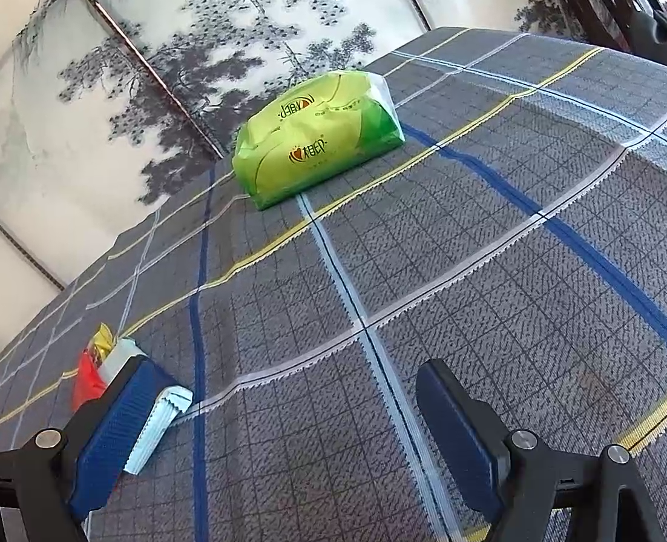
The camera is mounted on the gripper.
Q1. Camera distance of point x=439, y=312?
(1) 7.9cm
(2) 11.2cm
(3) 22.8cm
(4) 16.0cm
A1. 4

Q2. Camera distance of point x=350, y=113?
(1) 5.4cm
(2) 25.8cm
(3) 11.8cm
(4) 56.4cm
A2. 2

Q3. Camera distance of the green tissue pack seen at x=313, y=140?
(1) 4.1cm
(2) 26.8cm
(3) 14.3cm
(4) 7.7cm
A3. 2

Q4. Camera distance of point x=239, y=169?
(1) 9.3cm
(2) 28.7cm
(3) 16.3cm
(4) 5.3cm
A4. 2

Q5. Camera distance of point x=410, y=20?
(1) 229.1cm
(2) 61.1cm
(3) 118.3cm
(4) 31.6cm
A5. 2

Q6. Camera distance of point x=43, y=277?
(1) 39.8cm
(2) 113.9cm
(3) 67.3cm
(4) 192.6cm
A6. 3

